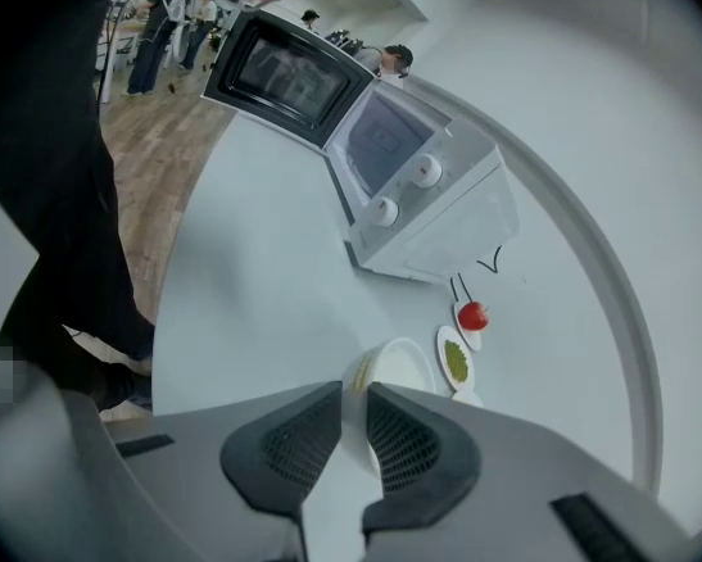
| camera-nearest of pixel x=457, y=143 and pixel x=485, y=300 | pixel x=457, y=143 |
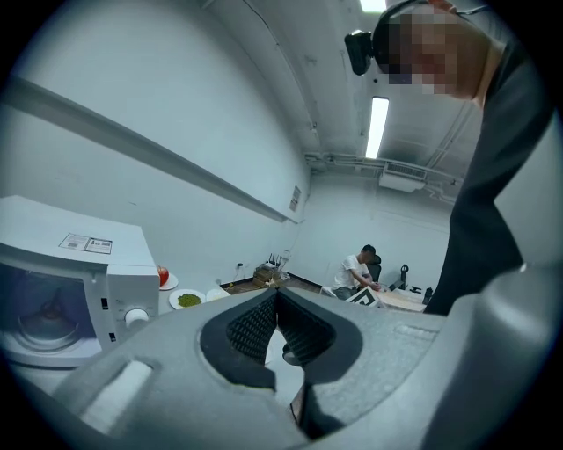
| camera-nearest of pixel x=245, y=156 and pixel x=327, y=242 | pixel x=245, y=156 |
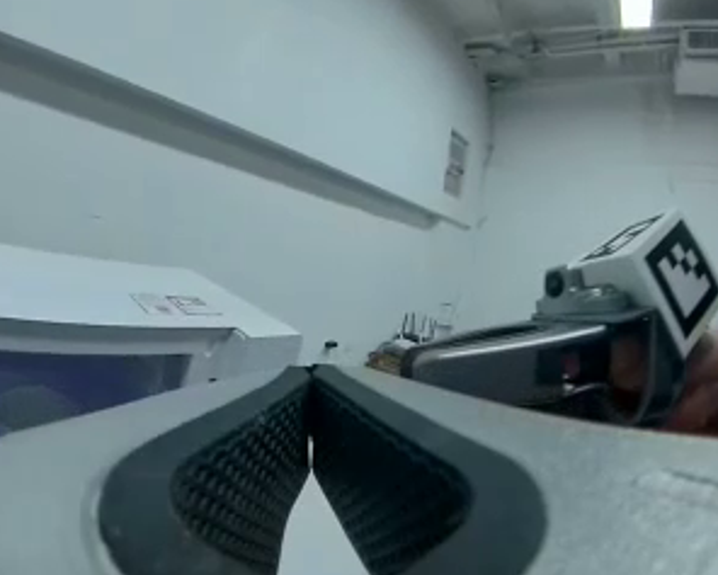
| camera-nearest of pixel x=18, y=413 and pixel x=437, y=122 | pixel x=18, y=413 |
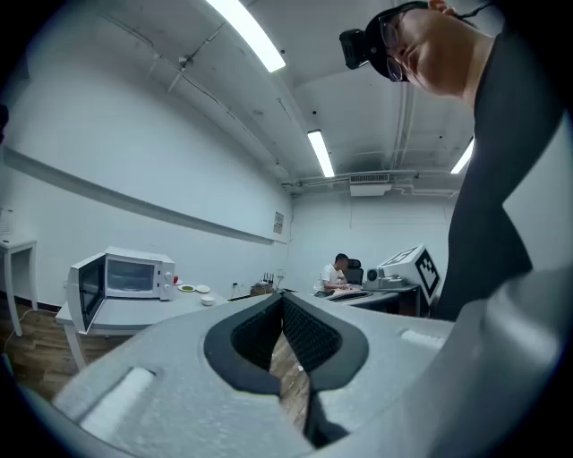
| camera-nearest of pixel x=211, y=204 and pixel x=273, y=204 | pixel x=211, y=204 |
